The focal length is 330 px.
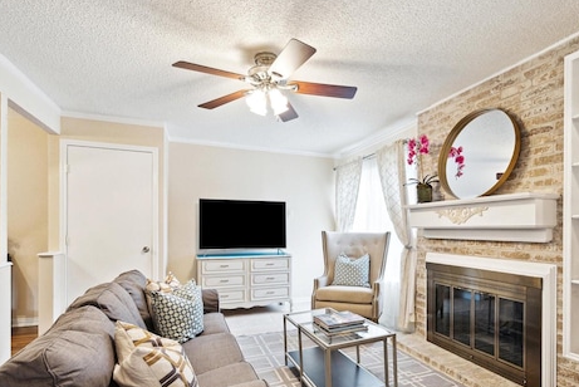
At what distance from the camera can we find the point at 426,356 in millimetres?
2699

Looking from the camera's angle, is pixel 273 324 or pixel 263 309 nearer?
pixel 273 324

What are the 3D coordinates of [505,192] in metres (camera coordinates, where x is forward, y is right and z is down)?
(2.52, 1.73, 0.00)

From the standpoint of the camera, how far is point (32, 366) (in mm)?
994

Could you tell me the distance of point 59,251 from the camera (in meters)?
3.59

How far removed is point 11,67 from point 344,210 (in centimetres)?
395

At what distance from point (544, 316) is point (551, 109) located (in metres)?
1.42

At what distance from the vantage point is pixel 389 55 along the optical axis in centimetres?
244

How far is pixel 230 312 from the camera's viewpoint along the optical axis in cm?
461

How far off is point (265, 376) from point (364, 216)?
2.78 meters

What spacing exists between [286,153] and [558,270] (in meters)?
3.92

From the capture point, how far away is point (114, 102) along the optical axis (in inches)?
138

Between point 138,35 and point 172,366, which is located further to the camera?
point 138,35

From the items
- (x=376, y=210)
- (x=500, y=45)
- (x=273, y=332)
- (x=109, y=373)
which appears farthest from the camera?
(x=376, y=210)

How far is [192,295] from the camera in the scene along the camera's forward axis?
97.1 inches

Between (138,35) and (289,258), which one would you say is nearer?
(138,35)

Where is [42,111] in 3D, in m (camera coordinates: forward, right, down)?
(3.30, -2.28, -0.74)

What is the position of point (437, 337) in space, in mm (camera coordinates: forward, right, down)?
(2957, 1430, 1383)

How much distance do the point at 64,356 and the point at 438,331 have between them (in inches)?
118

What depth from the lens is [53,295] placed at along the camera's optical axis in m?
3.41

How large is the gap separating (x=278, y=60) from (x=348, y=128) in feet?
7.47

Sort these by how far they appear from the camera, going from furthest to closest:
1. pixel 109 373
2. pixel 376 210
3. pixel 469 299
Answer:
1. pixel 376 210
2. pixel 469 299
3. pixel 109 373

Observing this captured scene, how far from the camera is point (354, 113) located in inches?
143
